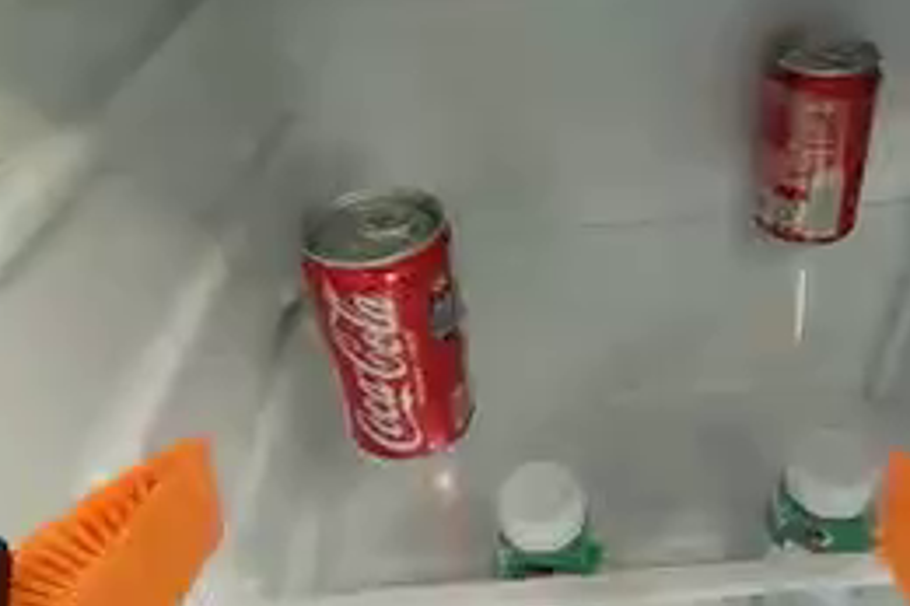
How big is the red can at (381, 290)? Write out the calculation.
Physical size: about 11.0 cm
Edges: (366, 193), (409, 456)
Size in the image = sqrt((409 - 366)^2 + (456 - 193)^2) = 266 px
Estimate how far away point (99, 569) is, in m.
0.13
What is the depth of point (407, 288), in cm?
30.5
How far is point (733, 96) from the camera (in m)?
0.48
